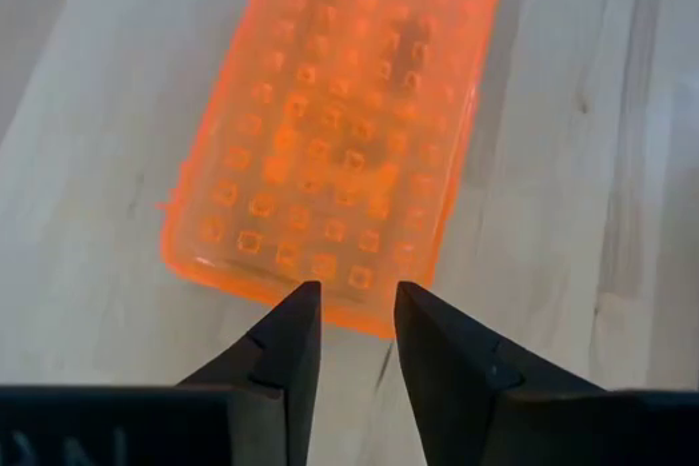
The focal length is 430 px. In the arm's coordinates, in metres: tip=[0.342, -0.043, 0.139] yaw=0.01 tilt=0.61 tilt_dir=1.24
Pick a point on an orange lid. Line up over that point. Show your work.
Orange lid: at (312, 198)
Going straight down, the gripper lands at: (281, 317)
Gap right in the image: about 0.008 m
Gap up in the image: about 0.055 m
Image right, in the arm's axes = (cos(yaw), sin(yaw)) = (cos(0.01), sin(0.01)) = (1.000, 0.010)
Image up, in the arm's axes = (-sin(yaw), cos(yaw)) = (-0.010, 1.000)
Move = gap right * image right + gap up * image up = 0.008 * (1.000, 0.010) + 0.055 * (-0.010, 1.000) = (0.007, 0.055) m
Target = tip + move = (0.342, -0.043) + (0.007, 0.055) = (0.349, 0.012) m
Distance to move = sqrt(0.007^2 + 0.055^2) = 0.055 m
Lined up already (within 0.02 m)? 0.055 >= 0.02, so no
